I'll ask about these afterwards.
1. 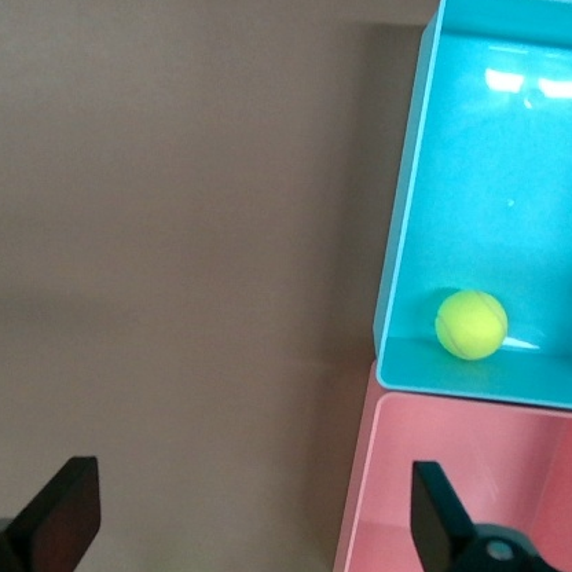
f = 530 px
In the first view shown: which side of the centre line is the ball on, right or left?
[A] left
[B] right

B

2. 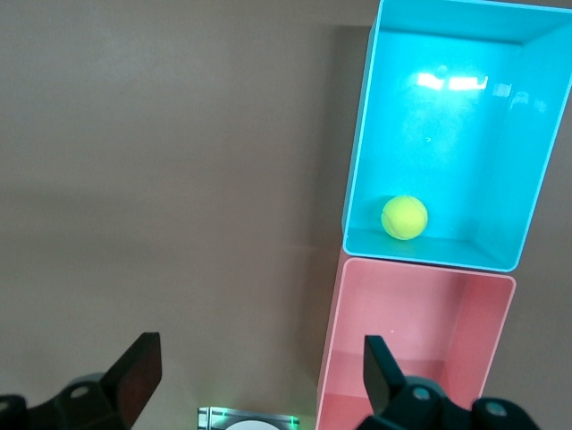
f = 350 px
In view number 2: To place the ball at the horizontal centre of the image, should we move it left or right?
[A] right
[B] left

B

